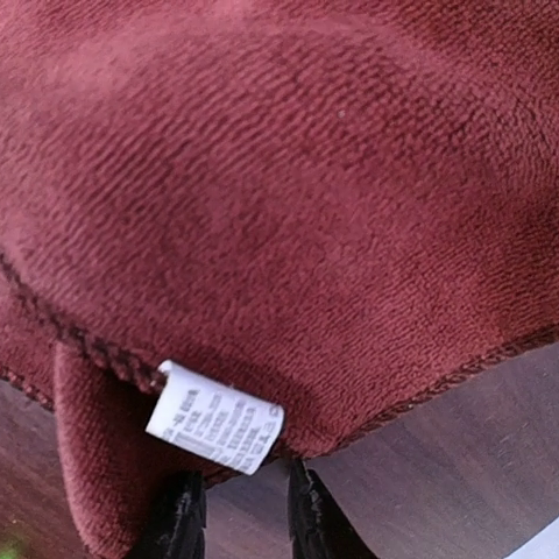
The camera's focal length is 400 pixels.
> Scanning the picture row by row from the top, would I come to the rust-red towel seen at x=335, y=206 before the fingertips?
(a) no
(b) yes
(b)
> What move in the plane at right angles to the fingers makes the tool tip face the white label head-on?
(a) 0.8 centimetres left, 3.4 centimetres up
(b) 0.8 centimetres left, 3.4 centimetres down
(a)
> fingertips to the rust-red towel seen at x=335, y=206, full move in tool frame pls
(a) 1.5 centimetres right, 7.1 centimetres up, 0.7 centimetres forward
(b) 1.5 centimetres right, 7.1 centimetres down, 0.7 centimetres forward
(a)
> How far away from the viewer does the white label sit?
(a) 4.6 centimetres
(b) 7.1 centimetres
(b)
